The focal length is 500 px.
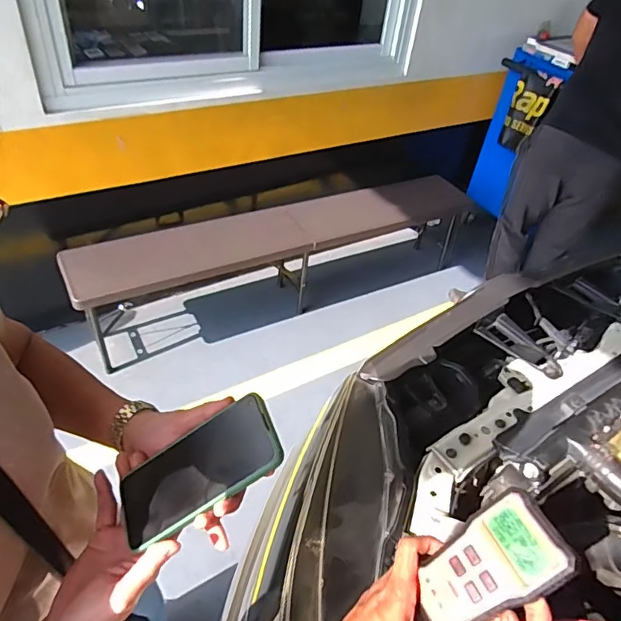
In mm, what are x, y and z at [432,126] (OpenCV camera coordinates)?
(668, -1007, 2745)

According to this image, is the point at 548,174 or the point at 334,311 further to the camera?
the point at 334,311

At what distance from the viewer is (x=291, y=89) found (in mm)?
2132

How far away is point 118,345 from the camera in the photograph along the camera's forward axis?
6.810ft

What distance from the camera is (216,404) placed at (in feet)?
1.562

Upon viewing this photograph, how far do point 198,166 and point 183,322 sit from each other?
68.5 cm

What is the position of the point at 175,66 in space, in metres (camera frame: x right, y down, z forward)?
(-0.513, -0.925, 1.897)

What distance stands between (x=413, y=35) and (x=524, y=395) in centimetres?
202.1

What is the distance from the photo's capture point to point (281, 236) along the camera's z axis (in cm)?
210.4

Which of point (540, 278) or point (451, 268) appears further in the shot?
point (451, 268)

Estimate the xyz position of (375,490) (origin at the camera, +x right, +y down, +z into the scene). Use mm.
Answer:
(88, 244, 679)

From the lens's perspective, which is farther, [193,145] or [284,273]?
[284,273]

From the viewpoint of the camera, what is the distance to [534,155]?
2011 millimetres

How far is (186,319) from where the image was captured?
2.257 m

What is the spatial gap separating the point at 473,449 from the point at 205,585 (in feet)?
3.341

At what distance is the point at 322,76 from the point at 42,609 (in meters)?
2.193

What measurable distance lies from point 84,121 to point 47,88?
158mm

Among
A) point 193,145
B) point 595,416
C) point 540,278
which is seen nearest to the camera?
point 595,416

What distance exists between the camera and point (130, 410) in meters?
0.528

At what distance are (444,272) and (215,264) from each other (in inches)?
51.60

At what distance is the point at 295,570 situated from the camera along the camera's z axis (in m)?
0.560

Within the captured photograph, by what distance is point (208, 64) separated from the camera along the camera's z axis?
1.919 metres

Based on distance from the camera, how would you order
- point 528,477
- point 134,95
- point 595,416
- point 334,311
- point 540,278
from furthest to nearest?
point 334,311 > point 134,95 > point 540,278 > point 595,416 > point 528,477
